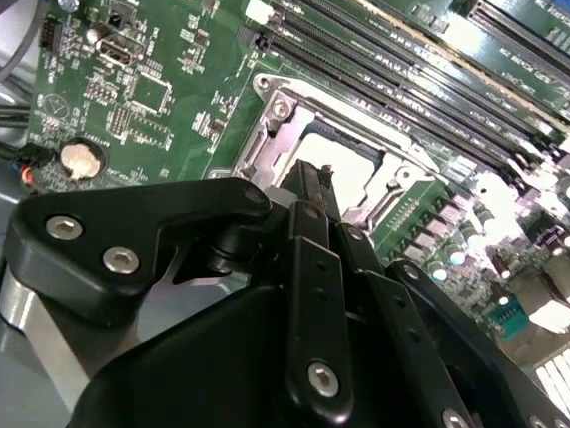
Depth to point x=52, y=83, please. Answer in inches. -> 7 in
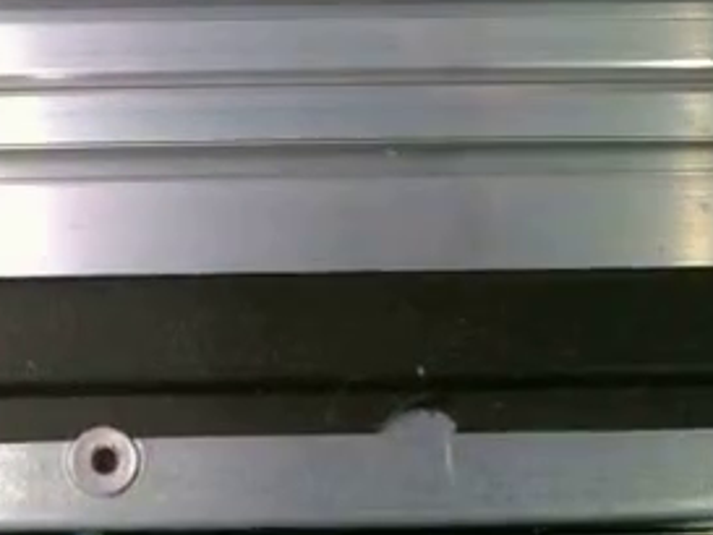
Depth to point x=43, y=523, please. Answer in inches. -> 3 in
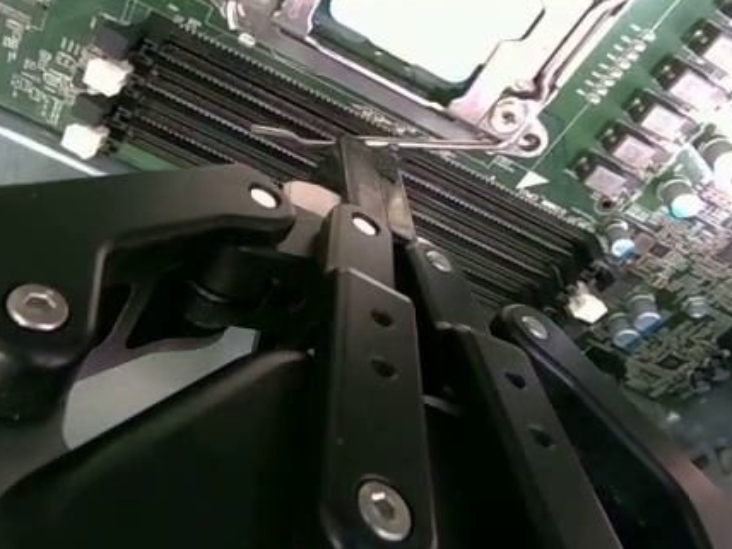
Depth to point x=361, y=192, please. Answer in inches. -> 5 in
